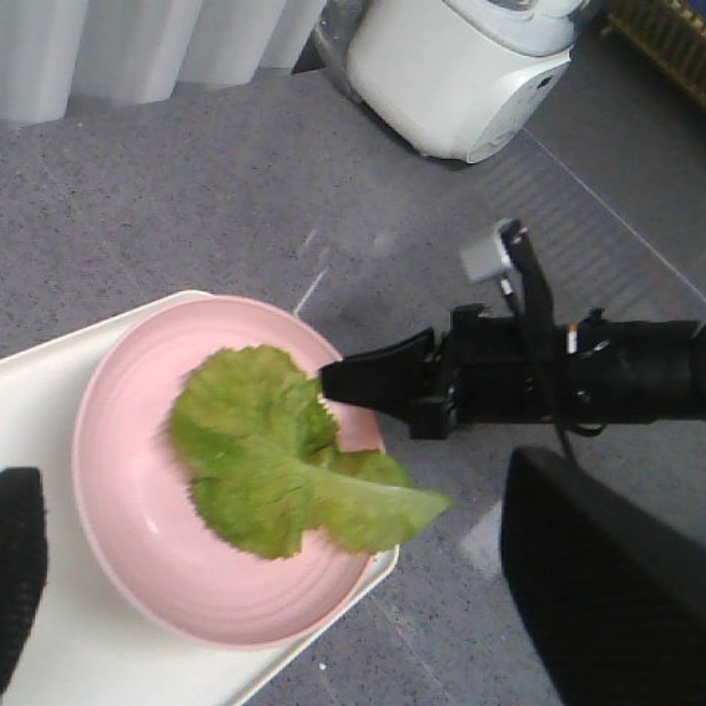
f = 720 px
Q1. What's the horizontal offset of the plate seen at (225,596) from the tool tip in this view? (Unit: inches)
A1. left: 0.9

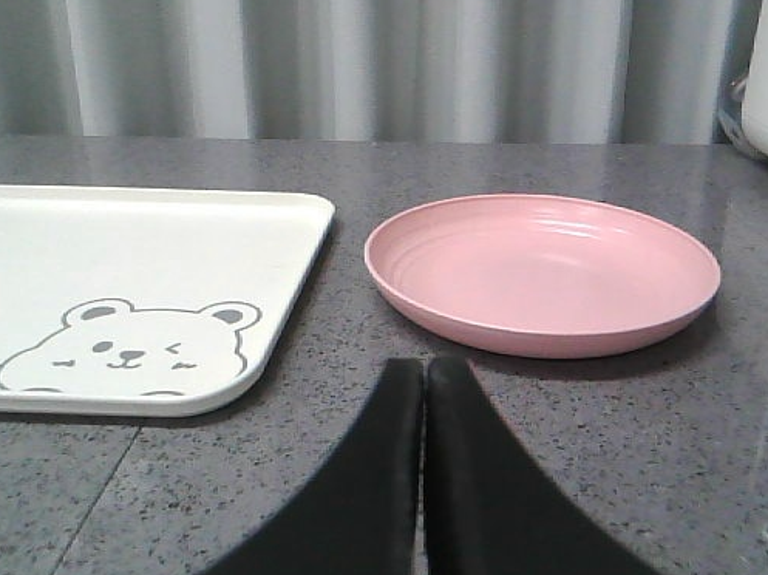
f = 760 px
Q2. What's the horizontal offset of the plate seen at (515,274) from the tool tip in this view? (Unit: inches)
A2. right: 2.1

